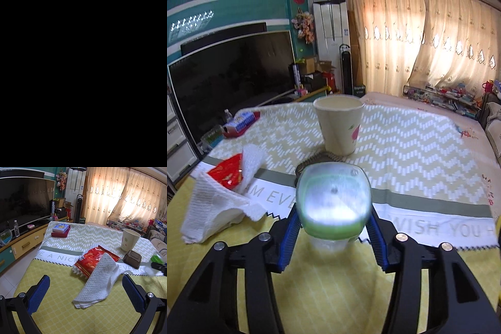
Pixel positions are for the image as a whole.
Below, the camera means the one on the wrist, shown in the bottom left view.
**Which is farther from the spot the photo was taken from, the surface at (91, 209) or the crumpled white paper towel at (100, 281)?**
The surface at (91, 209)

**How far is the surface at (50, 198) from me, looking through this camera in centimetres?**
160.4 centimetres

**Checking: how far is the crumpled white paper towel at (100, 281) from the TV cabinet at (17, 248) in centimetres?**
124.7 centimetres

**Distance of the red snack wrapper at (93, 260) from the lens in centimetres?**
21.9 centimetres

